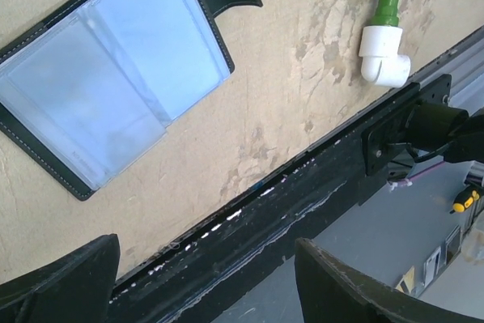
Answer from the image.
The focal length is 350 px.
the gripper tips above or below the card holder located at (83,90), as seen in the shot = below
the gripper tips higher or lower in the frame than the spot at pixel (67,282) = higher
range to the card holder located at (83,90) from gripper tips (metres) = 0.133
